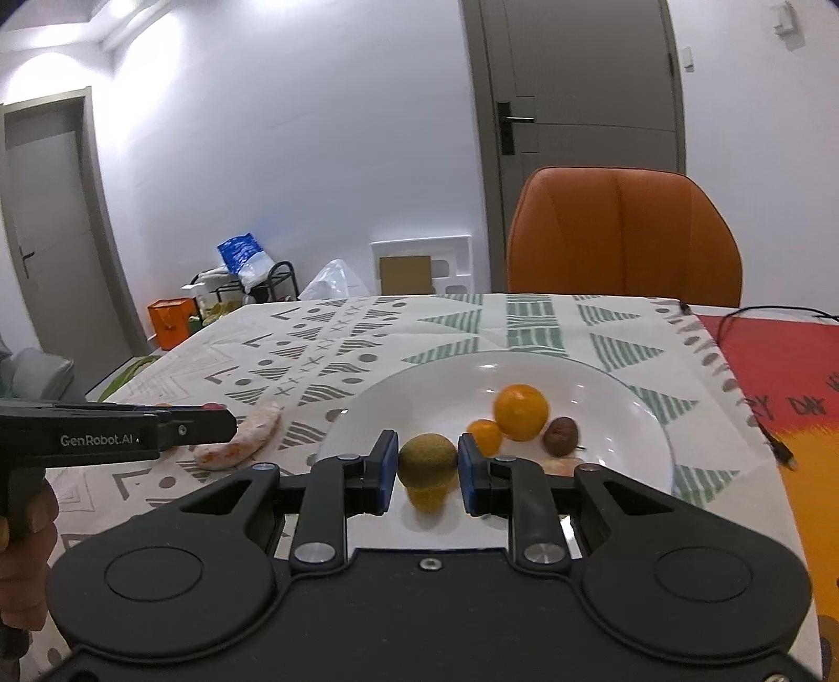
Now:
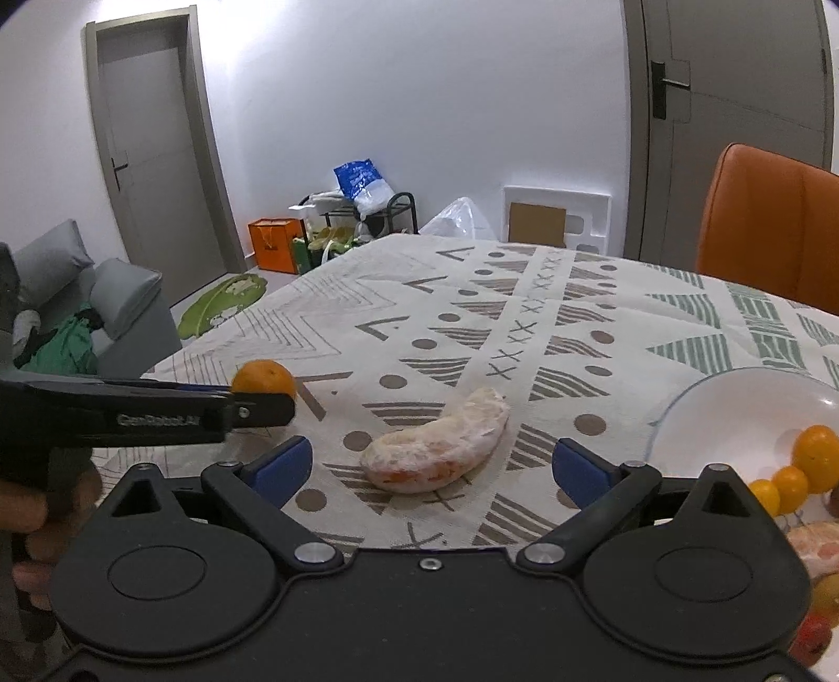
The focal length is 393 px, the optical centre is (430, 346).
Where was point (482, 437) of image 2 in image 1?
[257, 428]
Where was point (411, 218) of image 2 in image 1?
[292, 285]
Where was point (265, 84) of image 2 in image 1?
[153, 166]
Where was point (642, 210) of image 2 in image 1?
[501, 243]
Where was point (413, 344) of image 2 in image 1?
[236, 383]
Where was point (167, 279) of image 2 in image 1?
[77, 365]
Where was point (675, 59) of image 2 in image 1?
[519, 96]
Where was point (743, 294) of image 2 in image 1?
[522, 300]
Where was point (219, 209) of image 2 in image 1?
[120, 294]
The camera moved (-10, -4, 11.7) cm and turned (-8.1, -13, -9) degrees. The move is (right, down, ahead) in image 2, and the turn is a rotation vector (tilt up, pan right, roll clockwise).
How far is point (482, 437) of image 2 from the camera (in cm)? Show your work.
Match in image 1: (257, 428)
Lens distortion: too large to triangulate
Estimated depth ~ 19.3 cm
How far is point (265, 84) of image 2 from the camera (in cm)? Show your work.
Match in image 1: (153, 166)
Lens distortion: too large to triangulate
Estimated depth ~ 182.8 cm
